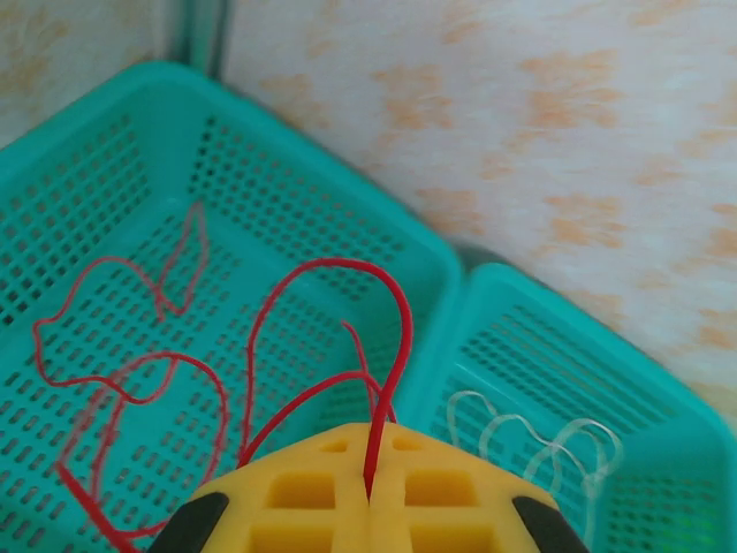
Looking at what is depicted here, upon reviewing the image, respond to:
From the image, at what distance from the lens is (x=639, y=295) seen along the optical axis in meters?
0.33

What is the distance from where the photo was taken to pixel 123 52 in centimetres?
27.2

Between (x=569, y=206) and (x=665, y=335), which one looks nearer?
(x=569, y=206)

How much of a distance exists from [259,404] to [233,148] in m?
0.19

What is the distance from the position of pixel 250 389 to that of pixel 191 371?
0.143ft

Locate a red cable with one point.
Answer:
(404, 330)

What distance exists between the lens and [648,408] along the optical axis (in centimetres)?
36.9

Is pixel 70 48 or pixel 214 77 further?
pixel 214 77

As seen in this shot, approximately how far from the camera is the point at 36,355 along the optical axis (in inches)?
11.29

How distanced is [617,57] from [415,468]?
244mm

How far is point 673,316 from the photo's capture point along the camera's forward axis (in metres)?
0.33

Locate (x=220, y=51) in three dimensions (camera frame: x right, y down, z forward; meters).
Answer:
(-0.101, -0.161, 0.320)

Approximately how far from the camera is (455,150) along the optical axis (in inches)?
12.15

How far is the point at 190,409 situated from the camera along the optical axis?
1.018ft

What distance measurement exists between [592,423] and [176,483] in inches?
13.54

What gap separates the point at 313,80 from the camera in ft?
1.03

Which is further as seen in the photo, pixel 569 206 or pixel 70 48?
pixel 569 206

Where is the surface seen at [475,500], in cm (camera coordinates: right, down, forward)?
(1.6, 3.2, 6.5)
